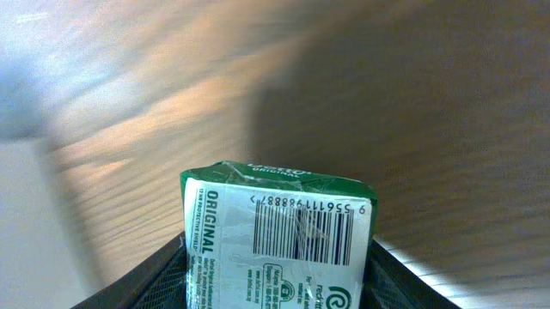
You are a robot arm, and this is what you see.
Q1. What distance separates the spot at (x=336, y=145) from the camera? Roughly is fine.
A1. 11 centimetres

Q2. In this image, which is closer: the spot at (x=376, y=83) or the spot at (x=343, y=264)?
A2. The spot at (x=343, y=264)

Q3. Which of the spot at (x=427, y=68) and the spot at (x=181, y=139) is the camera farther from?
A3. The spot at (x=181, y=139)

